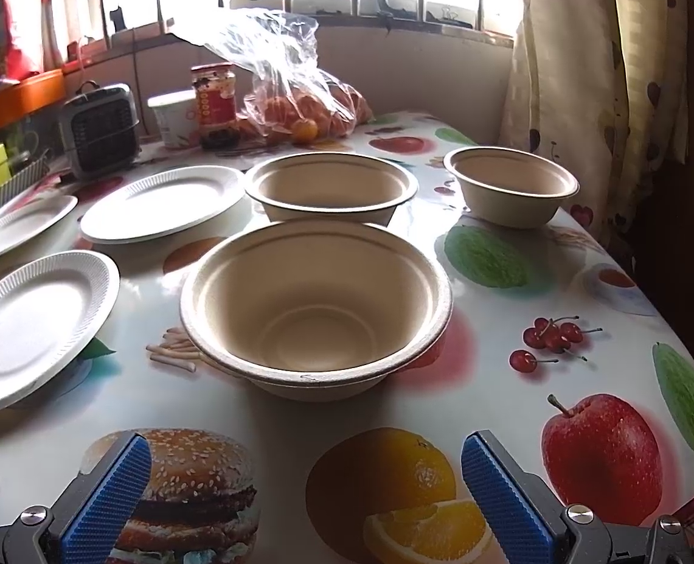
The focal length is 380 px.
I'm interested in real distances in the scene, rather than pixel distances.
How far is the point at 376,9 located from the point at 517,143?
1.405ft

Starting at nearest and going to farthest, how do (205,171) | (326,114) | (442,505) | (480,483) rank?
(480,483) → (442,505) → (205,171) → (326,114)

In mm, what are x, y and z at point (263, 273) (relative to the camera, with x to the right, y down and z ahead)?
(-50, -5, 220)

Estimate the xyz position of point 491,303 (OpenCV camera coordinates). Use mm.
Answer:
(99, 13, 243)

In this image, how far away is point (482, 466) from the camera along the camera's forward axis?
0.094m

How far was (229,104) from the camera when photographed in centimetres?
49.7

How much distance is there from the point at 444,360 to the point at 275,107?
18.50 inches

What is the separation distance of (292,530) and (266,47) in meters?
0.648

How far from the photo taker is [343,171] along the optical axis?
32.8 cm

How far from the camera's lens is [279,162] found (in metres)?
0.312

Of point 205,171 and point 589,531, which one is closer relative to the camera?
point 589,531

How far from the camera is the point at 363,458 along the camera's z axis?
0.152 m

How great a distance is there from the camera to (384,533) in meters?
0.123

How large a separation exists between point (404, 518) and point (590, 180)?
61.2 centimetres

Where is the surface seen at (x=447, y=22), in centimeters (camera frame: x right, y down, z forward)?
(24.4, -59.8, 68.6)

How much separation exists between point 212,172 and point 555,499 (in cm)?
41.6

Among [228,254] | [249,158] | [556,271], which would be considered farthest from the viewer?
[249,158]

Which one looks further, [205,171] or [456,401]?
[205,171]

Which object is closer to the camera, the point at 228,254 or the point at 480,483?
the point at 480,483

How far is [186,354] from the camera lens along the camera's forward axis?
0.196m

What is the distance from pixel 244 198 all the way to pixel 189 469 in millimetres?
282

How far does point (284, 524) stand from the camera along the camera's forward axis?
0.125m

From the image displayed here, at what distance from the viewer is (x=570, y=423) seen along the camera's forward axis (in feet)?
0.543
